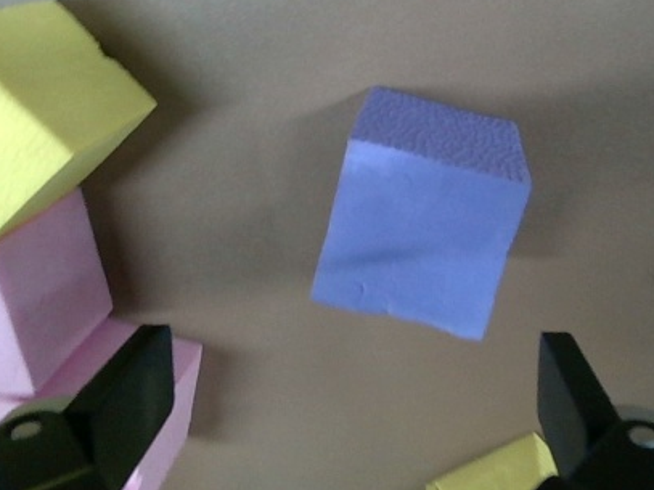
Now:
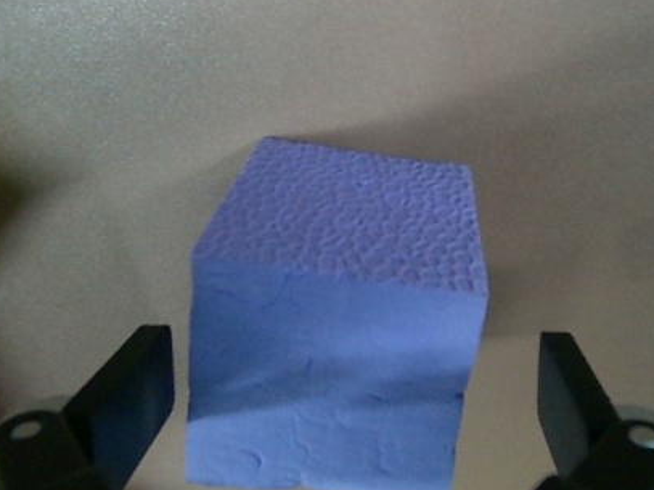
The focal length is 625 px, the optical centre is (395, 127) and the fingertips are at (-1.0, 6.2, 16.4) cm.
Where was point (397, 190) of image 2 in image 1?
[469, 127]
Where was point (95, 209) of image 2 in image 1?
[241, 126]
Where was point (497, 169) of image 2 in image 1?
[534, 128]
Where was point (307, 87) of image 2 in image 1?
[409, 55]
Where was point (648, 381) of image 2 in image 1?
[626, 304]
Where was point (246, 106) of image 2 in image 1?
[363, 64]
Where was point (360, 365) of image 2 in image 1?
[441, 226]
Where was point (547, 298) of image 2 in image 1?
[560, 227]
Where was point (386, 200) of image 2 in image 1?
[462, 131]
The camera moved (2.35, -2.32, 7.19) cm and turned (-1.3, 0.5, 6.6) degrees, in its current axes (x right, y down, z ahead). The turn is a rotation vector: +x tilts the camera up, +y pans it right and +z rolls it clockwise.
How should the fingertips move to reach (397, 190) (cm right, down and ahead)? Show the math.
Match in image 1: (469, 127)
Lens distortion: small
Corrected for the turn = (469, 127) rotated by (1.3, -0.5, -6.6) degrees = (462, 105)
Disparity in y = 105 - 190 = -85 px
Pixels from centre = 105 - 127 = -22 px
Depth = (focal length * move down - pixels from centre * move ahead) / disparity = (625 * (-2.32) - (-22) * 7.19) / (-85) = (-1450 - (-158.18)) / (-85) = -1291.82 / (-85) = 15.2 cm
Right of the camera = (x - centre x) * depth / focal length = (397 - 395) * 15.2 / 625 = 0.0 cm
Down from the camera = (y - centre y) * depth / focal length = (190 - 127) * 15.2 / 625 = 1.5 cm
From the fingertips = (right, down, depth) - fingertips = (0.0, 1.5, 15.2) - (-1.0, 6.2, 16.4) = (1.0, -4.7, -1.2) cm
Between the fingers? no
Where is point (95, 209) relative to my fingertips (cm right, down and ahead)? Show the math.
Match in image 1: (241, 126)
Lens distortion: small
Corrected for the turn = (241, 126) rotated by (1.3, -0.5, -6.6) degrees = (235, 130)
Disparity in x = 235 - 95 = 140 px
Pixels from centre = 235 - 395 = -160 px
Depth = (focal length * move right - pixels from centre * move ahead) / disparity = (625 * 2.35 - (-160) * 7.19) / 140 = (1468.75 - (-1150.4)) / 140 = 2619.15 / 140 = 18.7 cm
Right of the camera = (x - centre x) * depth / focal length = (95 - 395) * 18.7 / 625 = -9.0 cm
Down from the camera = (y - centre y) * depth / focal length = (209 - 127) * 18.7 / 625 = 2.5 cm
From the fingertips = (right, down, depth) - fingertips = (-9.0, 2.5, 18.7) - (-1.0, 6.2, 16.4) = (-8.0, -3.7, 2.3) cm
Between the fingers? no
